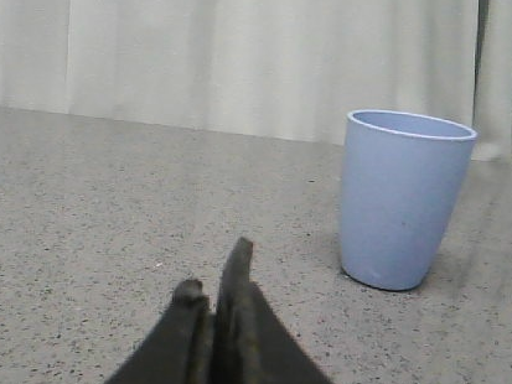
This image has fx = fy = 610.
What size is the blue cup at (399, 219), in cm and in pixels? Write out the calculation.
Physical size ≈ 12.1 cm
Opposite edges: (391, 288), (413, 114)
Apparent size = √((413 - 391)² + (288 - 114)²) = 175 px
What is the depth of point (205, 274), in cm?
38.9
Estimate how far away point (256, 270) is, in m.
0.402
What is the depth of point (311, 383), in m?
0.082
